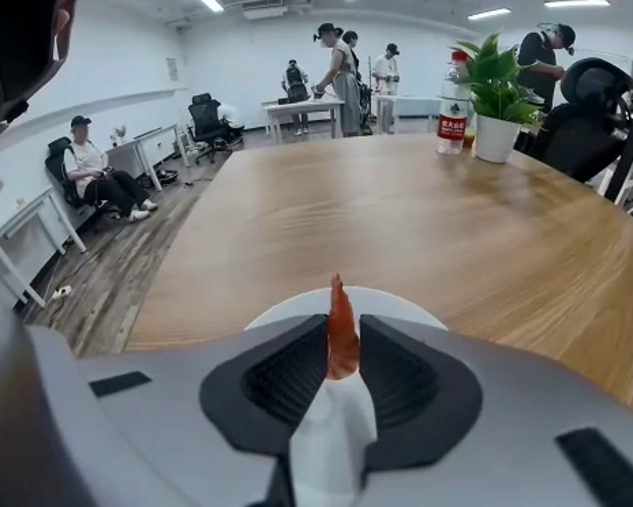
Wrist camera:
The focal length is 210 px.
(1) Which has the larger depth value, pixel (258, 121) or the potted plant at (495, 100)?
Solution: pixel (258, 121)
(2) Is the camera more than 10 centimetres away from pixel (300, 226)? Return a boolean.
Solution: true
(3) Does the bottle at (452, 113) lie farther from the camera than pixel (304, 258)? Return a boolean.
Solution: true
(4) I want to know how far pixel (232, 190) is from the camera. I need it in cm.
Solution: about 39.3 centimetres
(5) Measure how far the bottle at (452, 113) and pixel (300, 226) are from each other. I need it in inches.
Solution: about 18.4 inches
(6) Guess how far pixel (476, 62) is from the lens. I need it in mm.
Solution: about 252 millimetres
